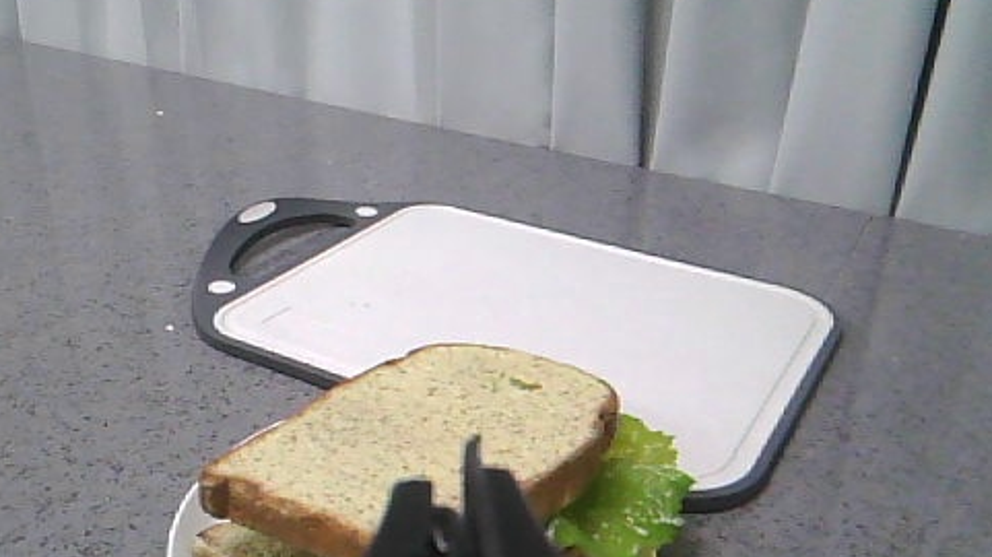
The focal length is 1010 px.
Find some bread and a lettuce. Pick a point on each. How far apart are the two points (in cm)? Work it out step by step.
Bread: at (308, 483), depth ≈ 35.7 cm
Lettuce: at (623, 516), depth ≈ 36.6 cm
Offset in the image plane ≈ 11.3 cm
Depth offset = 36.6 − 35.7 = 0.9 cm
Straight-line distance = √(offset in the image plane² + depth offset²) = √(11.3² + 0.9²) = 11.3 cm
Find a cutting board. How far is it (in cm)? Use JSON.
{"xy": [712, 355], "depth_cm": 54.7}
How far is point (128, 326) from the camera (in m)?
0.575
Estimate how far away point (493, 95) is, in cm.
89.3
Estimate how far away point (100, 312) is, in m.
0.589
